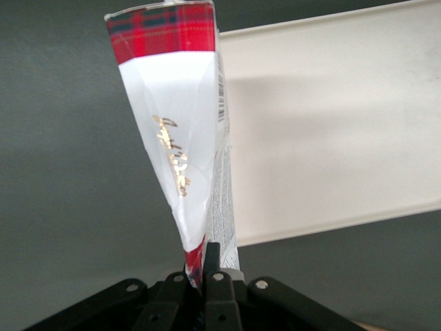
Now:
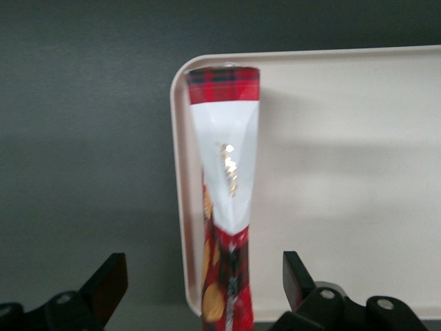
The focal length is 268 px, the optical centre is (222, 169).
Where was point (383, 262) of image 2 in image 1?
[339, 183]
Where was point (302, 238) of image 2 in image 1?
[275, 173]
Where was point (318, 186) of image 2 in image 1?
[282, 131]
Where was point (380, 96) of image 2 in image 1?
[318, 54]
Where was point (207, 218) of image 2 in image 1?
moved
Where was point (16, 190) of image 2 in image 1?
[45, 169]
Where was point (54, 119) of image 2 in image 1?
[67, 107]
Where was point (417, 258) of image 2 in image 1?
[363, 176]
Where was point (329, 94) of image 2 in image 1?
[280, 57]
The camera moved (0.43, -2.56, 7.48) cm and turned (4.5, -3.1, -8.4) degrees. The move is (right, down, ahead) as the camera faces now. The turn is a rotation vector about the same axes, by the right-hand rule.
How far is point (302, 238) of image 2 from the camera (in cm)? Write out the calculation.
In image 1: (275, 173)
Lens distortion: small
With the camera's turn undone = (275, 173) rotated by (-4.5, 3.1, 8.4) degrees = (288, 203)
Shift in y = 203 - 238 = -35 px
Pixels from centre = 203 - 169 = 34 px
Depth = (focal length × move down - pixels from centre × move ahead) / shift = (268 × (-2.56) - 34 × 7.48) / (-35) = (-686.08 - 254.32) / (-35) = -940.4 / (-35) = 26.9 cm
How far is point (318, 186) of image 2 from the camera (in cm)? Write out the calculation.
In image 1: (282, 131)
Lens distortion: small
With the camera's turn undone = (282, 131) rotated by (-4.5, 3.1, 8.4) degrees = (300, 162)
Shift in y = 162 - 186 = -24 px
Pixels from centre = 162 - 169 = -7 px
Depth = (focal length × move down - pixels from centre × move ahead) / shift = (268 × (-2.56) - (-7) × 7.48) / (-24) = (-686.08 - (-52.36)) / (-24) = -633.72 / (-24) = 26.4 cm
